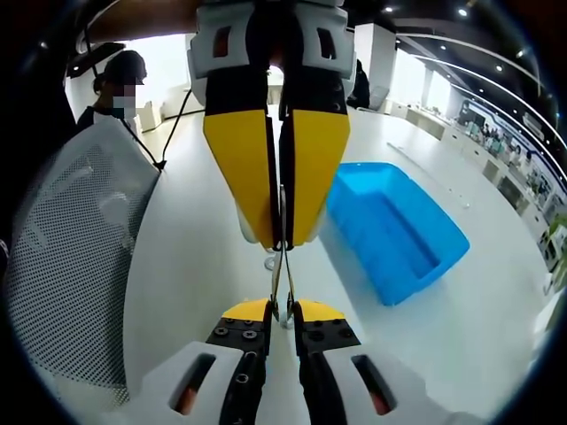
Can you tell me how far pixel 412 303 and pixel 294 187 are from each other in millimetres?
177

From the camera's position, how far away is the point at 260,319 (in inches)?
3.11

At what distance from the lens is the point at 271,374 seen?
0.330ft

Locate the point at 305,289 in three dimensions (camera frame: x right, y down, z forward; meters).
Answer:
(0.018, 0.065, 0.156)

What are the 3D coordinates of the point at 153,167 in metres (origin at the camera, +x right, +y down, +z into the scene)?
(-0.245, -0.091, 0.279)

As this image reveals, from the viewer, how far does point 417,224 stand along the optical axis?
0.204 metres

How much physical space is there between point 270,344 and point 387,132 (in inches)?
27.91

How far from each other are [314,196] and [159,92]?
4858 millimetres

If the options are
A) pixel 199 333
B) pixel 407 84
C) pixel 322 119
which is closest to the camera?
pixel 322 119

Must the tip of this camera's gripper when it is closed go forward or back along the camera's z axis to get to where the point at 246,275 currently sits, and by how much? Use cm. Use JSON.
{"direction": "forward", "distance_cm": 3.7}

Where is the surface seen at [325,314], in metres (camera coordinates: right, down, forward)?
(0.021, 0.050, 0.085)

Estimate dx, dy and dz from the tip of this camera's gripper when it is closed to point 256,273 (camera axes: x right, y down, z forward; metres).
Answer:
(-0.030, -0.010, 0.041)

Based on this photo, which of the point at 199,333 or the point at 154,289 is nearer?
the point at 199,333

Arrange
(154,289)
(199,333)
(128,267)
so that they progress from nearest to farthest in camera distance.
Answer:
1. (199,333)
2. (154,289)
3. (128,267)

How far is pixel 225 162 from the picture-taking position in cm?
5.5

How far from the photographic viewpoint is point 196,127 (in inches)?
19.17

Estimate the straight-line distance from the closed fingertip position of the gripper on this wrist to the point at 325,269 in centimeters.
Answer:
5.9

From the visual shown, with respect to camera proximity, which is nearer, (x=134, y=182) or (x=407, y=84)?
(x=134, y=182)

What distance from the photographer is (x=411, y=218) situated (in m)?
0.213

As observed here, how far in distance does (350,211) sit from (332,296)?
0.085 meters

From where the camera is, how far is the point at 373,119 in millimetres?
704

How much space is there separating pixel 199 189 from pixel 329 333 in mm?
253

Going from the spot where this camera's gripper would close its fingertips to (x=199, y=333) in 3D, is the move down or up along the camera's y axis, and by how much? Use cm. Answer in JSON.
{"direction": "down", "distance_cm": 3.3}

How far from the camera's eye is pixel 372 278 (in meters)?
0.159

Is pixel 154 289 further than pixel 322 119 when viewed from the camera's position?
Yes

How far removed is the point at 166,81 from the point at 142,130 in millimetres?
1246

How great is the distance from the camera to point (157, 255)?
0.168 metres
